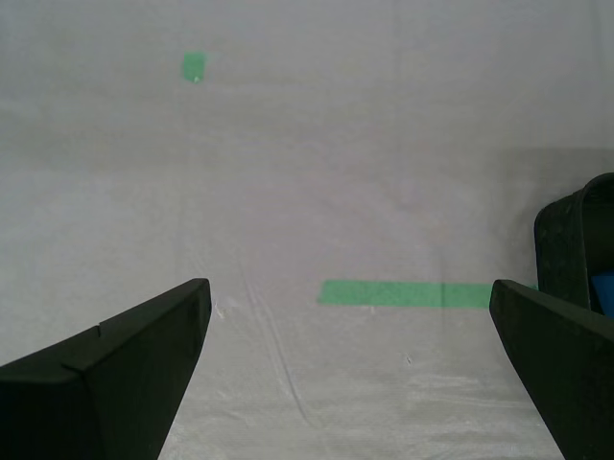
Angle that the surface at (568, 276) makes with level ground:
85°
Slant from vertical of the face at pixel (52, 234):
90°
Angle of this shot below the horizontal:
82°
